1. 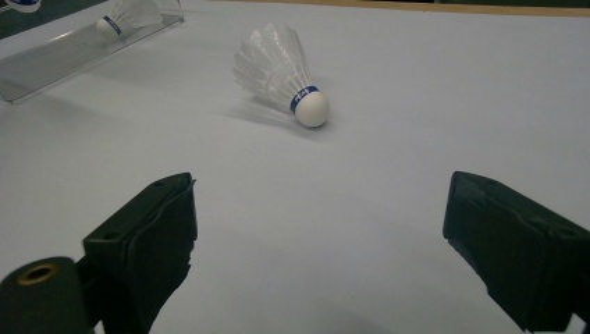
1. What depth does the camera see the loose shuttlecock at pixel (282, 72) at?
8.7 in.
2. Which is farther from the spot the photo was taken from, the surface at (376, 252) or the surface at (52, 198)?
The surface at (52, 198).
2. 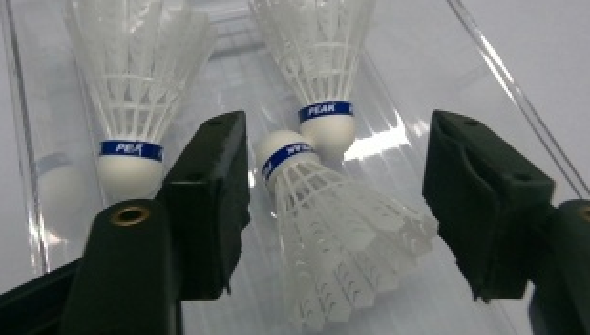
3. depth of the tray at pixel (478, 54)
9.8 in.
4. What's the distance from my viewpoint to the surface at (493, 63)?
9.7 in.
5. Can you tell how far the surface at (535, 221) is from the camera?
3.0 in.
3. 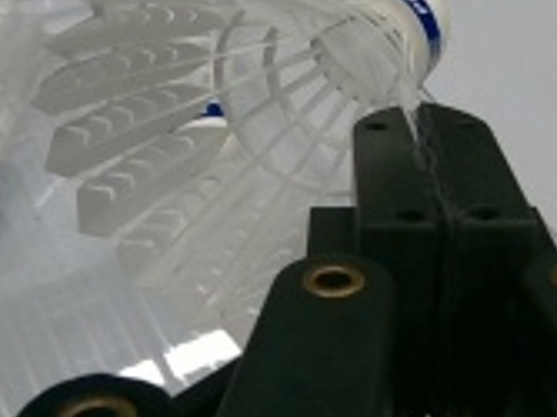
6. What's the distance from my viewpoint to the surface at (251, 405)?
2.4 in.
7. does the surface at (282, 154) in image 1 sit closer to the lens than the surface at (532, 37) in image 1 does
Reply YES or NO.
YES.
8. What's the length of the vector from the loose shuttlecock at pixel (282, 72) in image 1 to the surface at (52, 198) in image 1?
7.0 in.
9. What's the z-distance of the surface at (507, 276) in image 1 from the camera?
2.9 in.
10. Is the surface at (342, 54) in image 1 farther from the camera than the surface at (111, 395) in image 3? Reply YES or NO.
YES.
